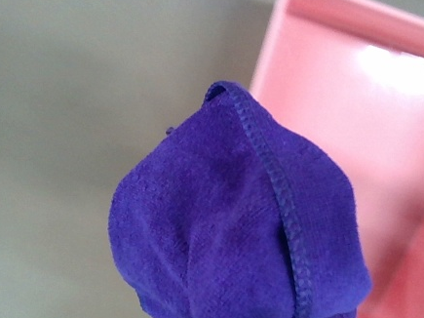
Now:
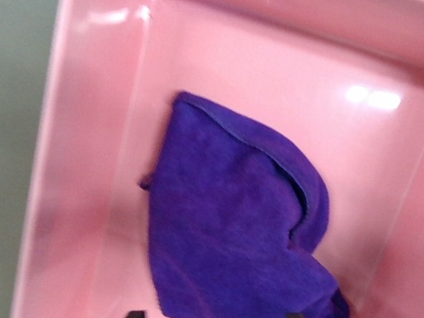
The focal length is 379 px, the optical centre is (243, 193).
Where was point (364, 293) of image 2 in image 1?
[413, 233]
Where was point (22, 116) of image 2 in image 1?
[175, 103]
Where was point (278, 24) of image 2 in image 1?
[373, 40]
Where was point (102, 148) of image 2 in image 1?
hidden
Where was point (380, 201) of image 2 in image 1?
out of view
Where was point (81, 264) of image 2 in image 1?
hidden
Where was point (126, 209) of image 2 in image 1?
hidden
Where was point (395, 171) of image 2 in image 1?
out of view
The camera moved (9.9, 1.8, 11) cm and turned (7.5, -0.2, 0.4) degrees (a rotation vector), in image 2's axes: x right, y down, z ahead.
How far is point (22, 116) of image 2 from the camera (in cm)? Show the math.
Match in image 1: (175, 103)
Lens distortion: small
With the camera's turn undone = (175, 103) rotated by (-7.5, 0.2, -0.4) degrees = (177, 155)
Shift in x = 177 − 22 = 155 px
Pixels from centre = 177 − 243 = -66 px
Depth = (focal length × move right − pixels from centre × move ahead) / shift = (379 × 9.9 − (-66) × 11) / 155 = (3752.1 − (-726)) / 155 = 4478.1 / 155 = 28.9 cm
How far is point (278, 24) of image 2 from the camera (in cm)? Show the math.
Match in image 1: (373, 40)
Lens distortion: small
With the camera's turn undone = (373, 40) rotated by (-7.5, 0.2, -0.4) degrees = (368, 94)
Shift in x = 368 − 278 = 90 px
Pixels from centre = 368 − 243 = 125 px
Depth = (focal length × move right − pixels from centre × move ahead) / shift = (379 × 9.9 − 125 × 11) / 90 = (3752.1 − 1375) / 90 = 2377.1 / 90 = 26.4 cm
